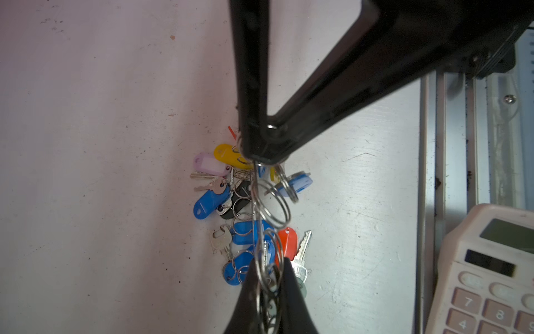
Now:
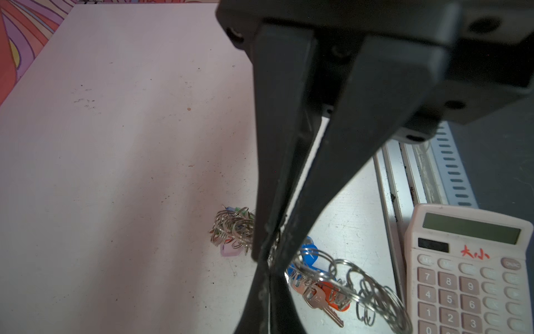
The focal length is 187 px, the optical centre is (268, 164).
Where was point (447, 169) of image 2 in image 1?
out of view
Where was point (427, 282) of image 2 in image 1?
[466, 309]
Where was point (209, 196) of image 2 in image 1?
[191, 156]
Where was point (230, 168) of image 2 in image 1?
[219, 122]
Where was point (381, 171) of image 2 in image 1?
[428, 143]
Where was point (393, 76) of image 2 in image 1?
moved
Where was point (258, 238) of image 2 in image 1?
moved
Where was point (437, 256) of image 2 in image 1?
[492, 279]
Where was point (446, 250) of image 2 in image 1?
[510, 273]
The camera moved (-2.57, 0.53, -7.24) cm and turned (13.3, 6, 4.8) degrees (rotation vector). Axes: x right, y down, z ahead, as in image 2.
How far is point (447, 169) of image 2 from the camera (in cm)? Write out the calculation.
Same point in image 1: out of view, so can't triangulate
Depth ≈ 28.5 cm
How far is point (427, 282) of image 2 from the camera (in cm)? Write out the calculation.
Same point in image 1: (466, 309)
Lens distortion: small, but non-square pixels can throw off triangulation
Depth ≈ 21.3 cm
